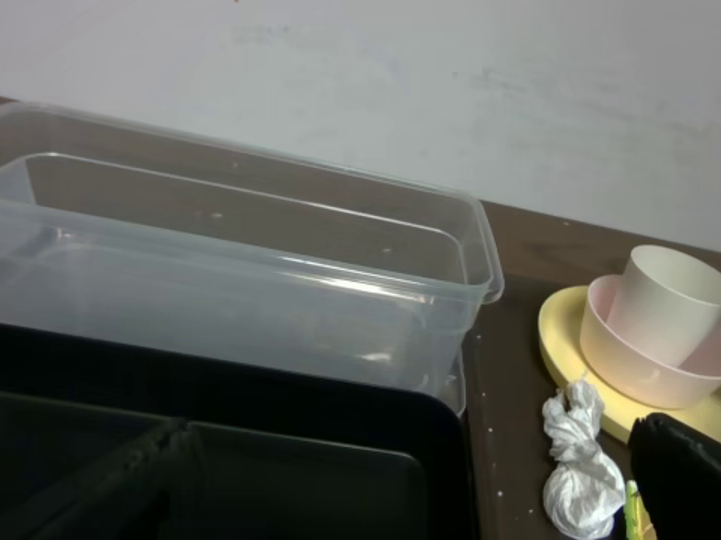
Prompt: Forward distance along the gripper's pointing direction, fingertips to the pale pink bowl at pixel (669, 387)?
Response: Approx. 19.5 cm

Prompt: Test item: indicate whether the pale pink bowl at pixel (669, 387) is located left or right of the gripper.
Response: Right

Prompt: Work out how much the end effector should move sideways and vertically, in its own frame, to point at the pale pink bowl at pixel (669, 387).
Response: 17.6 cm right and 14.8 cm down

